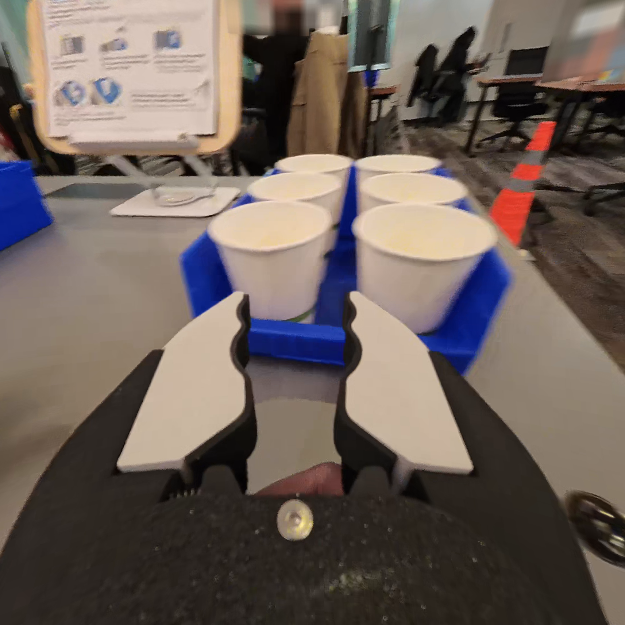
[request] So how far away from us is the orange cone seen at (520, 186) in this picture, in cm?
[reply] Depth: 149.4 cm.
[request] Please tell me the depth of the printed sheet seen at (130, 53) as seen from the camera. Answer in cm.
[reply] It's about 43.3 cm away.
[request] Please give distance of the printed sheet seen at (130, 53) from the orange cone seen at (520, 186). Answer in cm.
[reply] Approximately 168.1 cm.
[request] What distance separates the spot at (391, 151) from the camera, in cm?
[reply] It's roughly 220.5 cm from the lens.
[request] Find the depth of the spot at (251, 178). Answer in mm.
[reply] Its depth is about 716 mm.
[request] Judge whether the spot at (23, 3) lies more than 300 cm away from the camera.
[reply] yes
